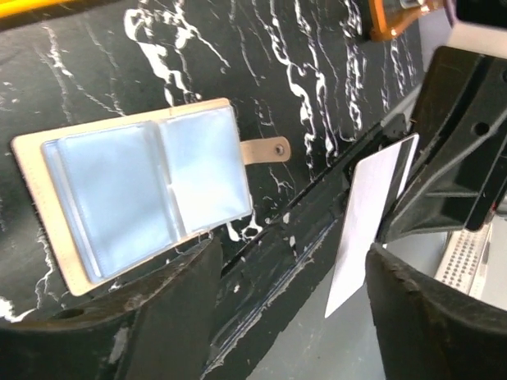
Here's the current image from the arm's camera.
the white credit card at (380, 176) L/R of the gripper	right
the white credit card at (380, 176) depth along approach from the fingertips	23 mm
